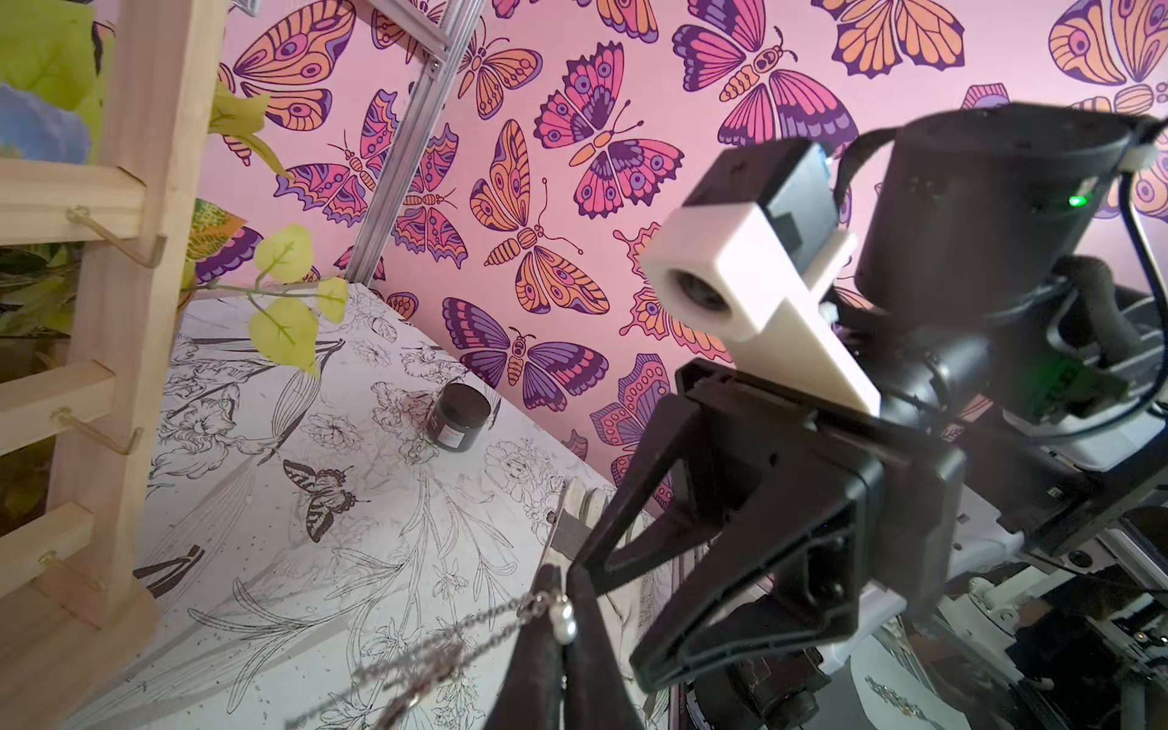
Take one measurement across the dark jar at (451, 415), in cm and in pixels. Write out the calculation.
Physical span ≈ 6.9 cm
Edge pixels: (433, 405), (480, 430)
Span in the image = √((480 - 433)² + (430 - 405)²) = 53 px
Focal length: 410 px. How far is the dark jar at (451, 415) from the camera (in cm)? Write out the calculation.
Distance from the camera = focal length · physical span / span in the image = 410 · 6.9 / 53 = 53.4 cm
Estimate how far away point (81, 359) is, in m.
0.189
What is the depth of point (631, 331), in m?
0.689
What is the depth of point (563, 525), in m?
0.554
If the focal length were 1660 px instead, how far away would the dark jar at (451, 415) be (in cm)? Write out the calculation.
Distance from the camera = focal length · physical span / span in the image = 1660 · 6.9 / 53 = 216.1 cm
